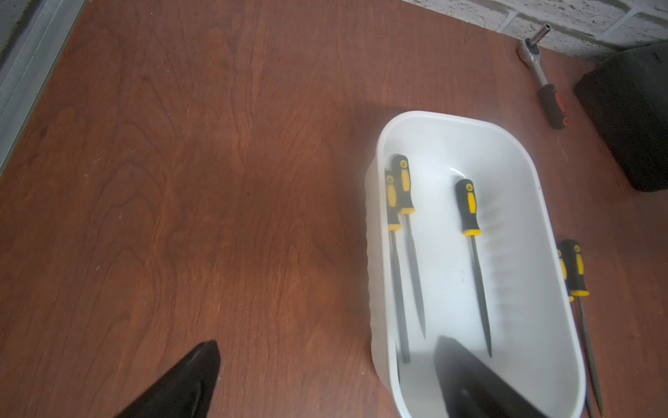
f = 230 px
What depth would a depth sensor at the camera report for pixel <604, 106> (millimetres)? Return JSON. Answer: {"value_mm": 359}
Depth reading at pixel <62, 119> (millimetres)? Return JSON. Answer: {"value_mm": 219}
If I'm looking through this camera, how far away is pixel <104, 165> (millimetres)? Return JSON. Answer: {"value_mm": 215}
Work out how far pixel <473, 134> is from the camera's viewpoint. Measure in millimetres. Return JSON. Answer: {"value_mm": 259}
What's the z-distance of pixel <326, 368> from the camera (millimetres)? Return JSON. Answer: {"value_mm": 207}
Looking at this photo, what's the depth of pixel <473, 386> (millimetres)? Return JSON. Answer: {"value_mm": 74}
